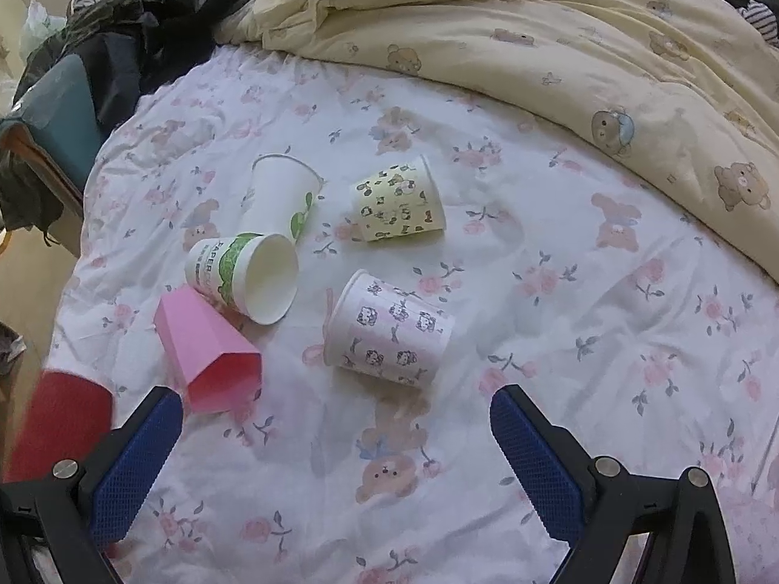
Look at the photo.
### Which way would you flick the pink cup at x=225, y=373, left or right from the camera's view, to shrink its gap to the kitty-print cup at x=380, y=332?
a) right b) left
a)

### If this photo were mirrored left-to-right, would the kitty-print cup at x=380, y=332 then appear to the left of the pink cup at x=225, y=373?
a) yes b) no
a)

